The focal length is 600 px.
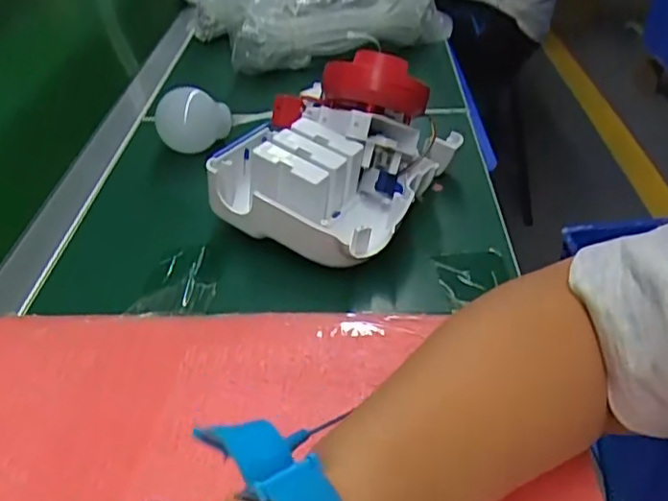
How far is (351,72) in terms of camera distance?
0.458 metres

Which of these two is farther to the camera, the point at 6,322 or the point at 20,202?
the point at 20,202

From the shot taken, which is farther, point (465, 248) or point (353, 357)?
point (465, 248)

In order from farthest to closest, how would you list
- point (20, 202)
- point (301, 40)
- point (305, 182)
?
point (20, 202), point (301, 40), point (305, 182)

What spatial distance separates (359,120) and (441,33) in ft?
1.203

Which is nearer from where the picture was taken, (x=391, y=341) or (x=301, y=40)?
(x=391, y=341)

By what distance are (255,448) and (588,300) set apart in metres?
0.160

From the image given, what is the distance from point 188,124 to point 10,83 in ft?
3.325

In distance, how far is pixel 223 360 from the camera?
36.5cm

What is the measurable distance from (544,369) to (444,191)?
281 millimetres

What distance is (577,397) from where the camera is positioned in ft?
0.856

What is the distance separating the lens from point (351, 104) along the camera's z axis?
48.2cm

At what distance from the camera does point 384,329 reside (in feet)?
1.237

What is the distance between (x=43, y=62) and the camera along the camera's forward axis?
1.365 meters

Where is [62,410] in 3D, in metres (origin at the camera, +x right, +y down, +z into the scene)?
(-0.155, 0.091, 0.342)

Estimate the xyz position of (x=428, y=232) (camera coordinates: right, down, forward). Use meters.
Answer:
(0.075, -0.014, 0.474)

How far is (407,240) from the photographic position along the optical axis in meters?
0.478

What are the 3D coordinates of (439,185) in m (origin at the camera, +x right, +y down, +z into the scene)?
(0.090, -0.055, 0.514)

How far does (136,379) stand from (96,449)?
4.5 cm

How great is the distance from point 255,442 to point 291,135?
11.72 inches

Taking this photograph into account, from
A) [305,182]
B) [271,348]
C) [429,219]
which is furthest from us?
[429,219]

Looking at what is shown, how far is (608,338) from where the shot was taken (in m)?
0.262

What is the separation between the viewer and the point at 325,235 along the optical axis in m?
0.412
